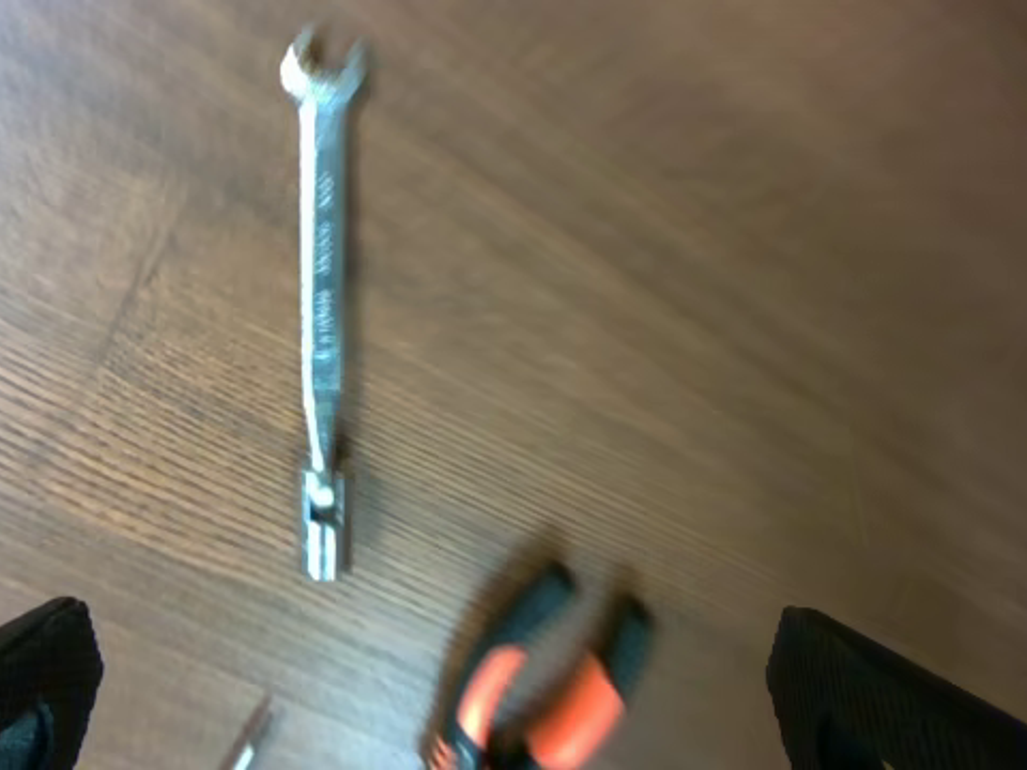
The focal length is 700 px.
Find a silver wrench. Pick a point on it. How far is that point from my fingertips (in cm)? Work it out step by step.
Where the fingertips would meet: at (430, 637), depth ≈ 9.5 cm
Silver wrench: at (322, 88), depth ≈ 18.5 cm
Forward = object depth − fingertip depth = 18.5 − 9.5 = 9.0 cm
Right of the fingertips ≈ -2.9 cm
Down from the fingertips ≈ -11.3 cm
Distance = √(forward² + right² + down²) = √(9.0² + (-2.9)² + (-11.3)²) = 14.7 cm
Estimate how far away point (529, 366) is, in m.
0.21
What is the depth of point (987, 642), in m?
0.26
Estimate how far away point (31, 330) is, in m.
0.19
